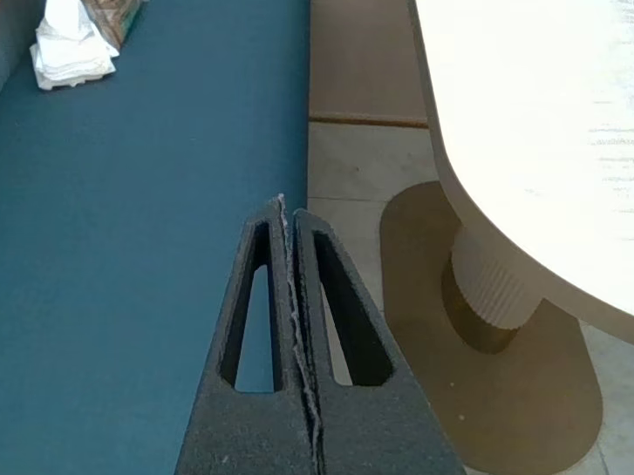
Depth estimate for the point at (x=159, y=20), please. about 1125 mm
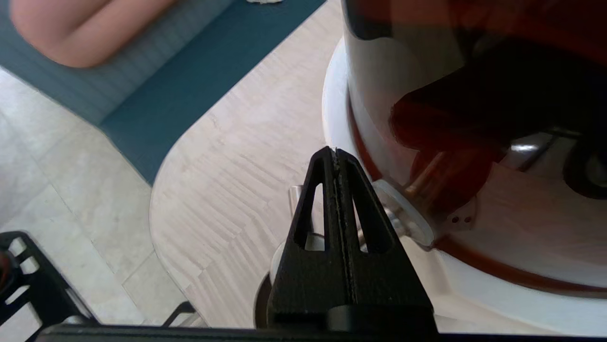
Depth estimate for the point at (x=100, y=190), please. about 1452 mm
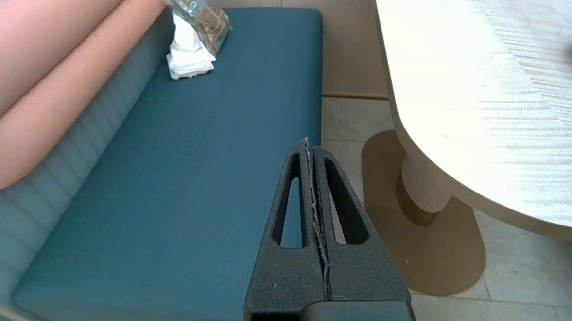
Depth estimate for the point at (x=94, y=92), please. about 698 mm
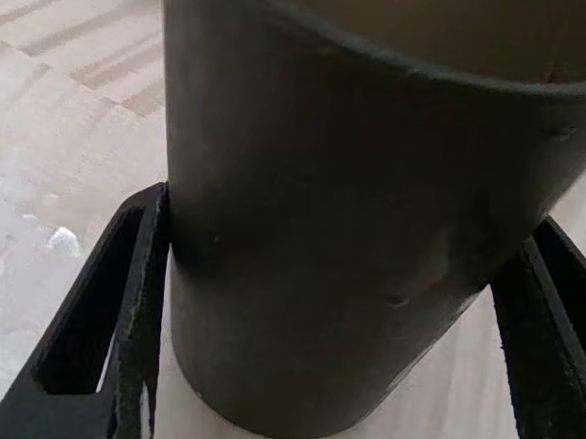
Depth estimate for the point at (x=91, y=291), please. about 109 mm
